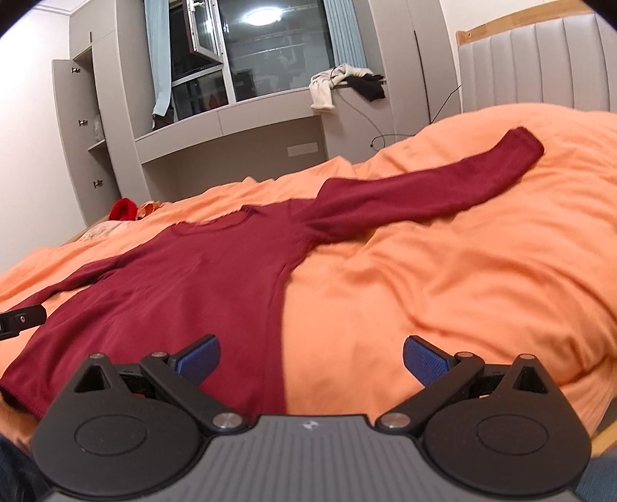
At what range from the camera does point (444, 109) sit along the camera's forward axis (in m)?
1.633

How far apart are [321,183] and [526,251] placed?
528mm

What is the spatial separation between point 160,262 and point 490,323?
0.501 meters

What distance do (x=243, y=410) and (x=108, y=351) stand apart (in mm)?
152

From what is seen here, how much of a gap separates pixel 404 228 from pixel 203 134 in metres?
1.847

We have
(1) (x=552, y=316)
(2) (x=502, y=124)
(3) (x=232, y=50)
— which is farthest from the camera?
(3) (x=232, y=50)

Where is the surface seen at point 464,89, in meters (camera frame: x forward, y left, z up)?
(1.134, -0.806, 0.947)

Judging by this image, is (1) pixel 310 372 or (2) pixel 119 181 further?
(2) pixel 119 181

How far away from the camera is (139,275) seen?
430 mm

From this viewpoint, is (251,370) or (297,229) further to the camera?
(297,229)

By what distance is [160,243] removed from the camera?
0.521 meters

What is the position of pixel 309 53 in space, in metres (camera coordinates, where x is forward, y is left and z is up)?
(2.175, 0.033, 2.070)

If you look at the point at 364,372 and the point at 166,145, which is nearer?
the point at 364,372

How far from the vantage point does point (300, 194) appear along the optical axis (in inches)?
25.68

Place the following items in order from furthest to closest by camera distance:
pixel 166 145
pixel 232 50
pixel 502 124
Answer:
pixel 232 50, pixel 166 145, pixel 502 124

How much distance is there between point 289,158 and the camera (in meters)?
2.330

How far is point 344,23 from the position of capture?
1.690m

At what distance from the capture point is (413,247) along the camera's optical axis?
0.335 m

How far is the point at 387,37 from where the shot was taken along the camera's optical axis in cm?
141.8

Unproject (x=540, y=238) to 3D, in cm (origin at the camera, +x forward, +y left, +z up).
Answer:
(22.9, -24.0, 3.3)

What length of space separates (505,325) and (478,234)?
133 mm

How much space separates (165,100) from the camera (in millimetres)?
1796

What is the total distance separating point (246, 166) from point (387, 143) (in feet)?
4.060
